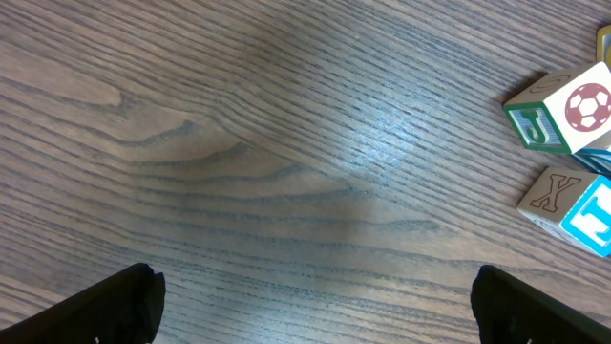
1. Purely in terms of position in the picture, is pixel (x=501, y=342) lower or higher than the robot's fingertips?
lower
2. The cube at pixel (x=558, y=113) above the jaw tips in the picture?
yes
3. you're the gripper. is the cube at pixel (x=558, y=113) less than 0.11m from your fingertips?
no
